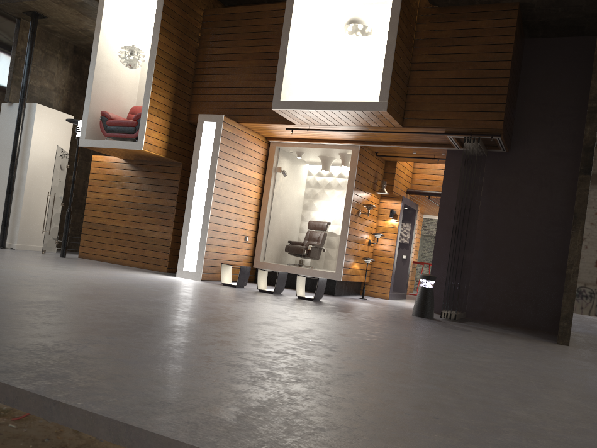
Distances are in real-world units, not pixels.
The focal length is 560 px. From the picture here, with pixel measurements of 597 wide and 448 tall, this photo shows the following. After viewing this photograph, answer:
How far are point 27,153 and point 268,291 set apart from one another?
6631mm

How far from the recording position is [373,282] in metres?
12.4

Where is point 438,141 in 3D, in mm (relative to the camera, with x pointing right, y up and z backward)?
(2506, 1469, -10026)

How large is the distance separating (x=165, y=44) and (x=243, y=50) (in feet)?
4.79

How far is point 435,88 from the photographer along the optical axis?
361 inches

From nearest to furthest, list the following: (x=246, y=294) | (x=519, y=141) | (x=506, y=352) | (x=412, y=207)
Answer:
(x=506, y=352) → (x=246, y=294) → (x=519, y=141) → (x=412, y=207)

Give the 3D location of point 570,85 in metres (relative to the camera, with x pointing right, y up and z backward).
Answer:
(4.66, 2.38, -9.60)

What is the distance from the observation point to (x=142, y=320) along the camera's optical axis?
15.5ft

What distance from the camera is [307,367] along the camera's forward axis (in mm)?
3654

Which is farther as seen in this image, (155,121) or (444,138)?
(155,121)

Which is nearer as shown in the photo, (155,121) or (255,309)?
(255,309)

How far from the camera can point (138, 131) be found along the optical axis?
10.5 meters

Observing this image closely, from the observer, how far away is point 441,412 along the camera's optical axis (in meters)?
2.94

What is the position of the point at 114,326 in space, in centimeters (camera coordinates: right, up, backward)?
(-141, -78, -425)

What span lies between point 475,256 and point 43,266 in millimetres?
7274

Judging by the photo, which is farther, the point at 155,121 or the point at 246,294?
the point at 155,121

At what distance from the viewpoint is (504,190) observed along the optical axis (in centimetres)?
986

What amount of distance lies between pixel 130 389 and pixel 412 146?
8.62 meters

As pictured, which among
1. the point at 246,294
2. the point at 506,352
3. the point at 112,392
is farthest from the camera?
the point at 246,294

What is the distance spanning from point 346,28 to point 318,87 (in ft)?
4.02

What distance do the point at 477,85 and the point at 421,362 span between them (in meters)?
5.80

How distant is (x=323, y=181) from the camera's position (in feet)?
43.1

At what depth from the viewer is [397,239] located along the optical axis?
12.2 m
